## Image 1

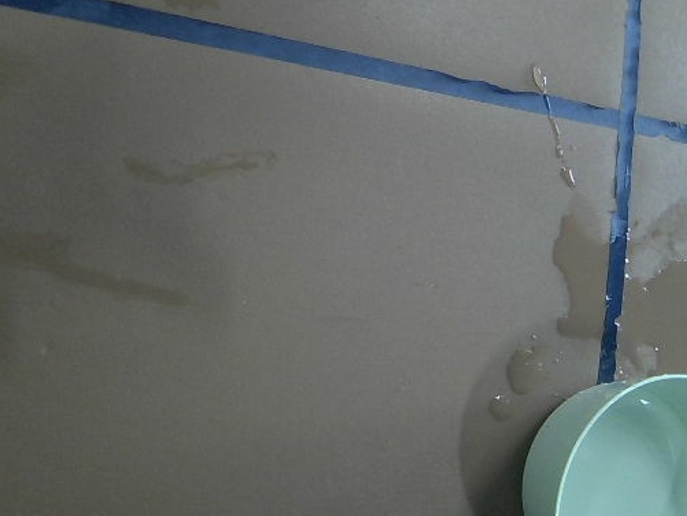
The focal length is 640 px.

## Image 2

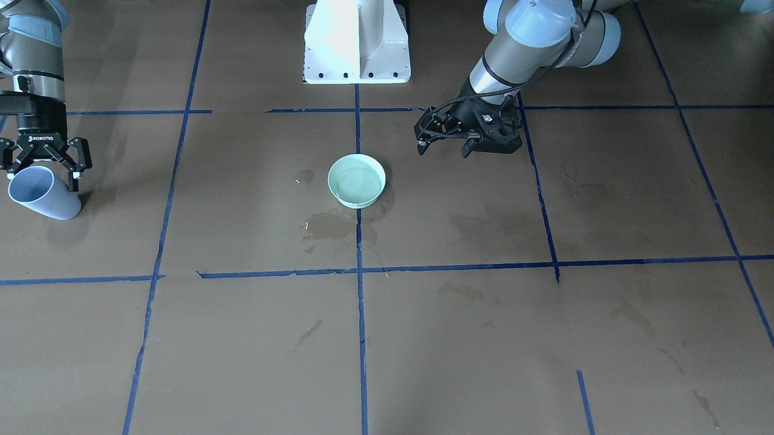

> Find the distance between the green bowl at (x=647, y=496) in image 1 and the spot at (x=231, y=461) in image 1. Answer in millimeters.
207 millimetres
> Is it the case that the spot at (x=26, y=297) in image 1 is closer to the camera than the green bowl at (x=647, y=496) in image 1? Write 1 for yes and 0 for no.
1
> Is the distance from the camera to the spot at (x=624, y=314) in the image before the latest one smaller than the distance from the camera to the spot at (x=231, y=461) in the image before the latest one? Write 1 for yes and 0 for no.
0
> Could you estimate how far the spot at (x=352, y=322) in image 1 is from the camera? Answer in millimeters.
280 millimetres
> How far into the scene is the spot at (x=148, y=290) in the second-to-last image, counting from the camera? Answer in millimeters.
257 millimetres
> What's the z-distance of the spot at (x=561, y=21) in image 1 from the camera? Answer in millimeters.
314 millimetres
